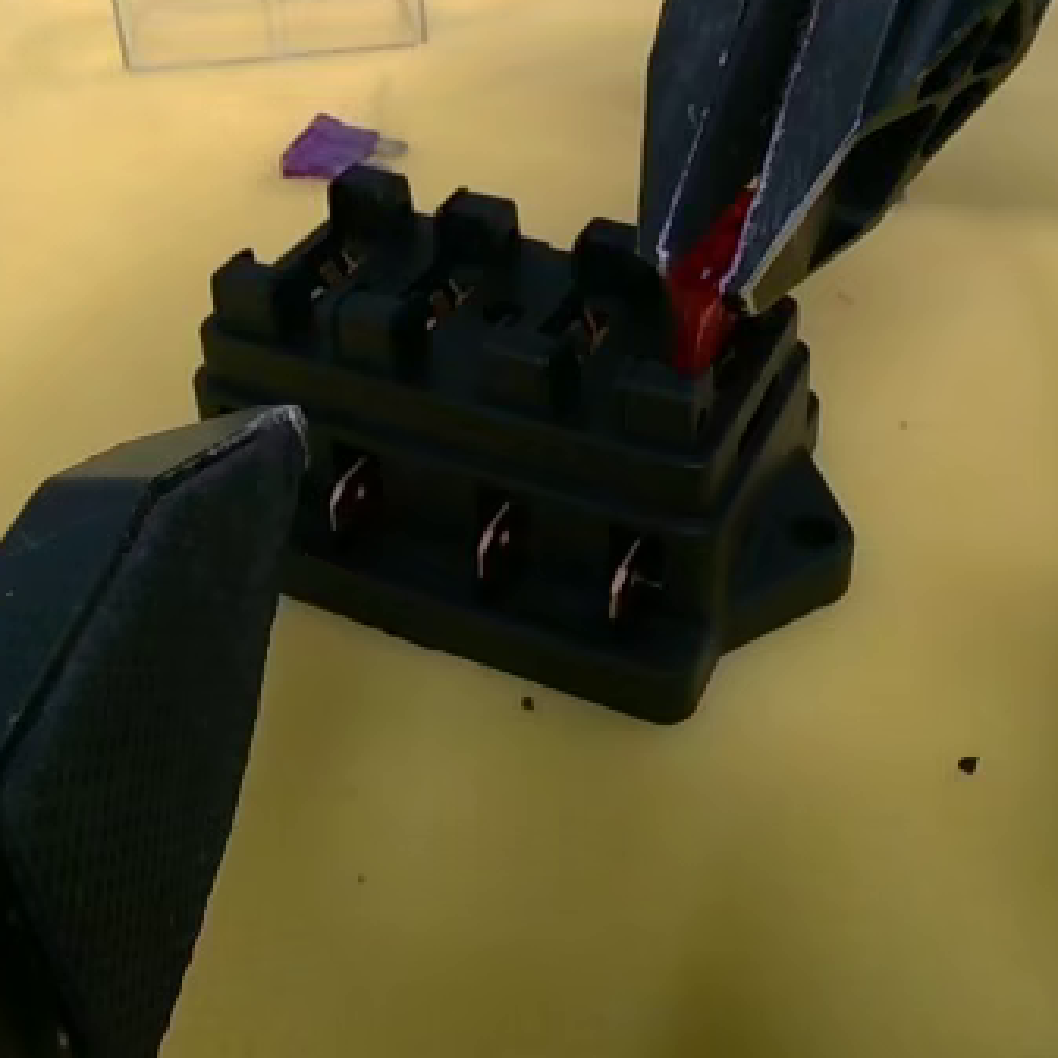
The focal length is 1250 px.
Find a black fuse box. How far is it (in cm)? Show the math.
Position in the image: (569, 513)
Edges: (203, 328), (849, 544)
Size in pixels = √((849 − 203)² + (544 − 328)²) = 681 px
Physical size ≈ 7.4 cm
Depth = focal length × physical size ÷ size in pixels = 1250 × 7.4 ÷ 681 = 13.6 cm
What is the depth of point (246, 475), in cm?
9.0
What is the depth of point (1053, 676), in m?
0.13
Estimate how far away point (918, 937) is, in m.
0.10
